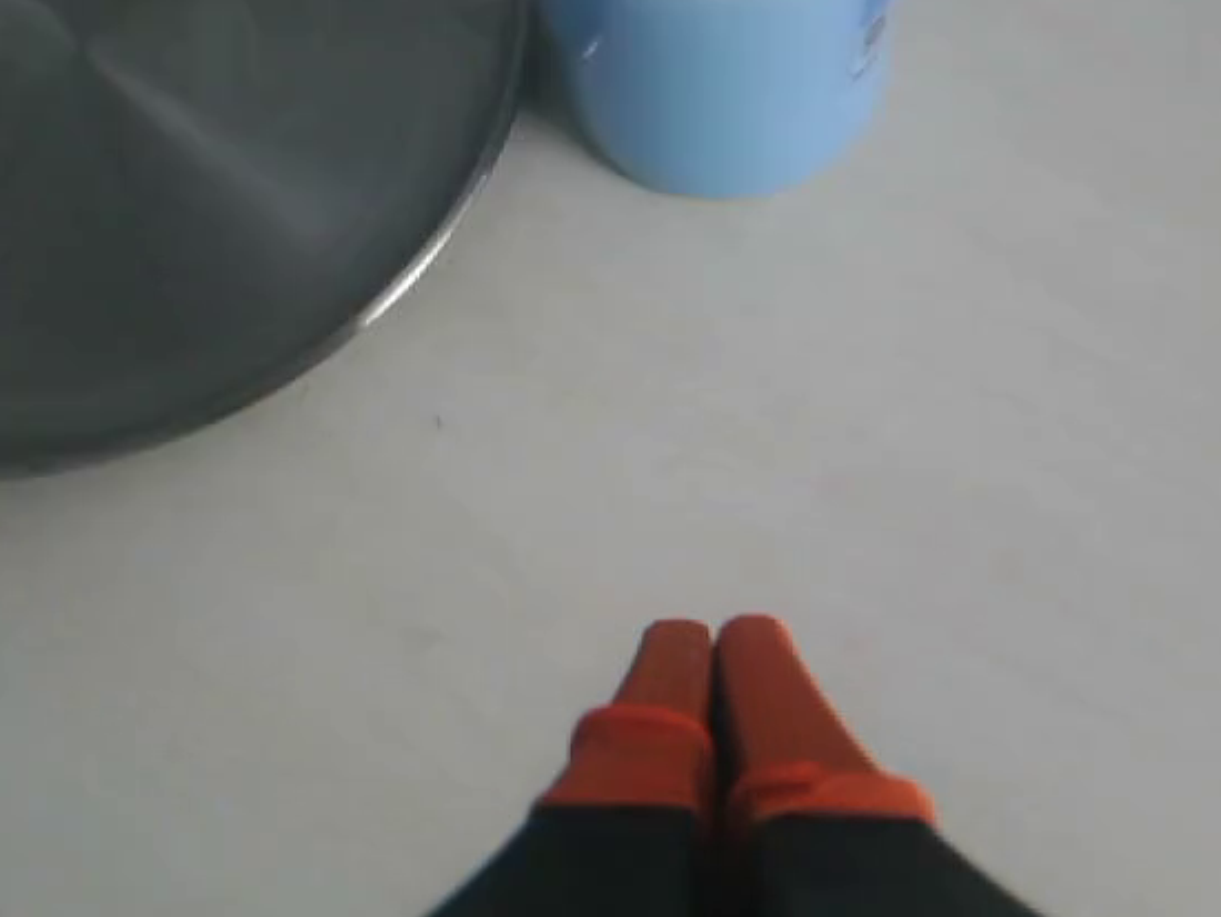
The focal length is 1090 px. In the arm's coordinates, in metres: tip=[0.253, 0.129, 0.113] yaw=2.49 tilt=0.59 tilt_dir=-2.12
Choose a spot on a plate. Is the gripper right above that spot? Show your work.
Plate: pixel (196, 176)
Going straight down, the gripper lands at: (731, 682)
Offset right in the picture ≈ -0.136 m
Offset up in the picture ≈ 0.120 m
Picture right, in the arm's axes = (cos(yaw), sin(yaw)) = (cos(2.49), sin(2.49)) = (-0.795, 0.606)
Picture up, in the arm's axes = (-sin(yaw), cos(yaw)) = (-0.606, -0.795)
Move = offset right × picture right + offset up × picture up = -0.136 × (-0.795, 0.606) + 0.120 × (-0.606, -0.795) = (0.035, -0.178) m
Goal = tip + move = (0.253, 0.129) + (0.035, -0.178) = (0.288, -0.049) m
Distance to move = √(0.035² + (-0.178)²) = 0.181 m
Lined up (within 0.02 m)? 0.181 ≥ 0.02, so no
